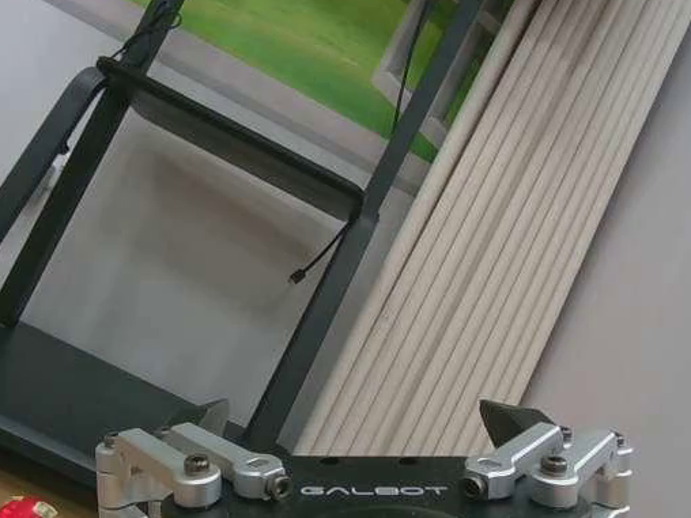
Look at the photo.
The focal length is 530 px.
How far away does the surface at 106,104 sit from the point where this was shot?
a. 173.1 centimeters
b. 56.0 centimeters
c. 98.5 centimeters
c. 98.5 centimeters
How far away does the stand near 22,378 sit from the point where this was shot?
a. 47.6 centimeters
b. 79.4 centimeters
b. 79.4 centimeters
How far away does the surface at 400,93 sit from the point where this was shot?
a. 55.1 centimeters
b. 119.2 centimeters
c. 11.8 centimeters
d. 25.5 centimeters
b. 119.2 centimeters
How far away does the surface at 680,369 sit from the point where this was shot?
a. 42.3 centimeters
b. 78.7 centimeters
b. 78.7 centimeters
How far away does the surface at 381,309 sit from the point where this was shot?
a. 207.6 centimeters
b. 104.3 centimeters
b. 104.3 centimeters
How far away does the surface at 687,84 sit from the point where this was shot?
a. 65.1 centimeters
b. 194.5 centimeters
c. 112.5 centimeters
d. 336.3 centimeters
c. 112.5 centimeters
